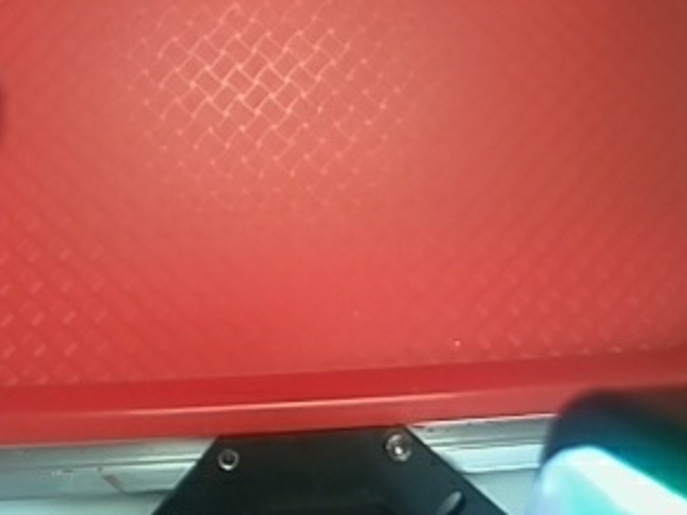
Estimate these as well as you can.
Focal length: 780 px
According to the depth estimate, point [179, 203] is 11.3 inches from the camera.
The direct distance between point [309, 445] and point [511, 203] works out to 4.7 inches.
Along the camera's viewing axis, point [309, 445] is 10.8 inches out.
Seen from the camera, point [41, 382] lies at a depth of 11.0 inches.
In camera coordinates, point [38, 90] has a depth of 11.1 inches.
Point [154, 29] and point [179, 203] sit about 2.7 inches from each other.
